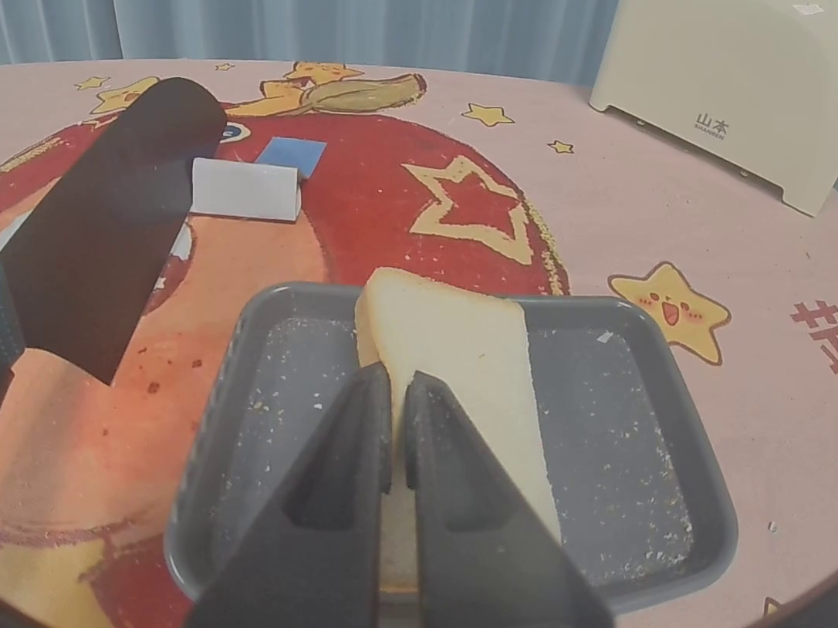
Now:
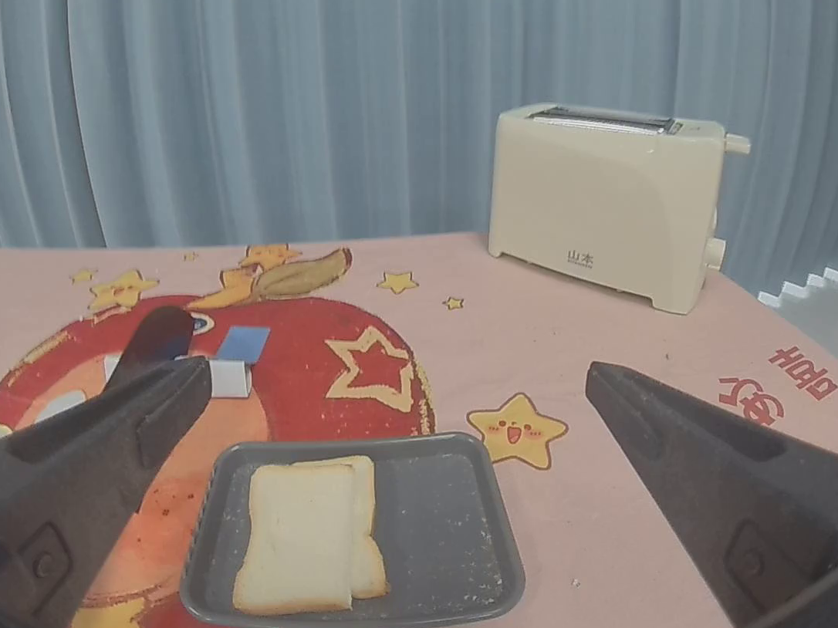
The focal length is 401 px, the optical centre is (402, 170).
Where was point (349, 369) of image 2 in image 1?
[440, 201]
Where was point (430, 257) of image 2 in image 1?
[521, 97]
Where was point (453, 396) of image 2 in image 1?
[585, 253]
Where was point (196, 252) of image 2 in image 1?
[230, 64]
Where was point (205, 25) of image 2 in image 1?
out of view
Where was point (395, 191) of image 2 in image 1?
[451, 51]
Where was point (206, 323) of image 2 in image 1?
[239, 131]
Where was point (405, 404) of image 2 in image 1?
[523, 254]
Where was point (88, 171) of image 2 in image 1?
[114, 2]
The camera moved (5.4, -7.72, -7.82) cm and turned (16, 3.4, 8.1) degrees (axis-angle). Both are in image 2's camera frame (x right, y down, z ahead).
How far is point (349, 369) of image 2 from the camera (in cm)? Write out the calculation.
In image 1: (440, 201)
Lens distortion: too large to triangulate
Depth by eye ≈ 28.4 cm
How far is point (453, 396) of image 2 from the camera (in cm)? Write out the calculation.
In image 1: (585, 253)
Lens distortion: too large to triangulate
Depth by eye ≈ 25.6 cm
